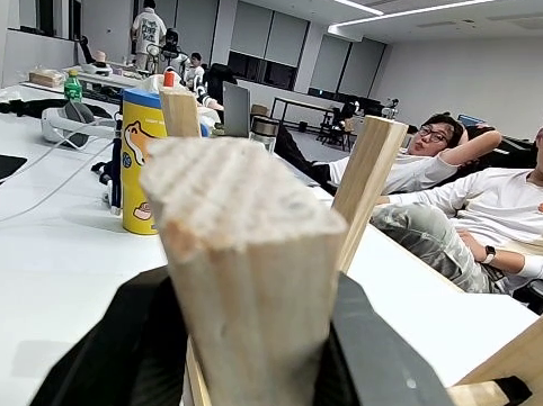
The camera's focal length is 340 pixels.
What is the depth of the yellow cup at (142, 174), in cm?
49.4
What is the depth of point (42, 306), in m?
0.35
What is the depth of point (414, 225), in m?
0.97
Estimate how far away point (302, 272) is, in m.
0.06
